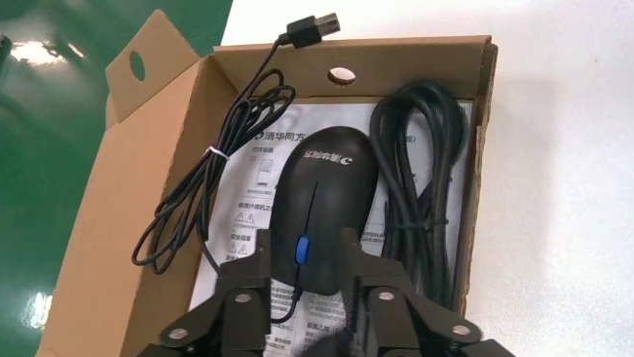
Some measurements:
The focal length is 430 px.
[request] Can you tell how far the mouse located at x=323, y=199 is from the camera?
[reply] Maybe 10.1 inches.
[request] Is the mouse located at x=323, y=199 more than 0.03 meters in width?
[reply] yes
